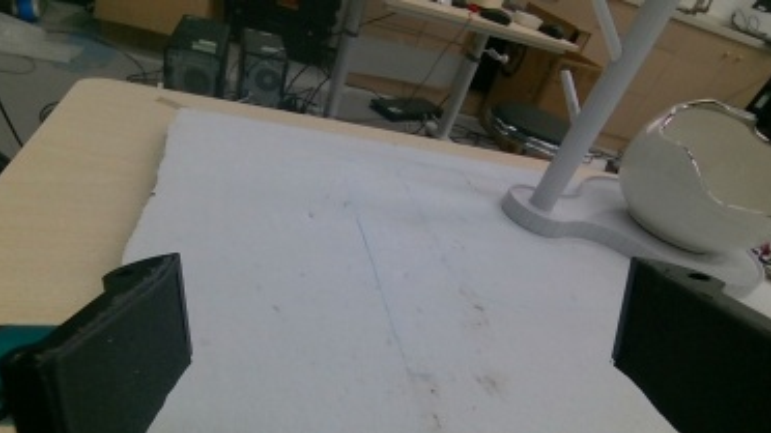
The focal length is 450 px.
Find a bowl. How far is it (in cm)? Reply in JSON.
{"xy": [672, 183], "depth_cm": 35.4}
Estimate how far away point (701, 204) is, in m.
0.34
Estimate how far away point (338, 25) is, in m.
2.53
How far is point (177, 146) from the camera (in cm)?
32.6
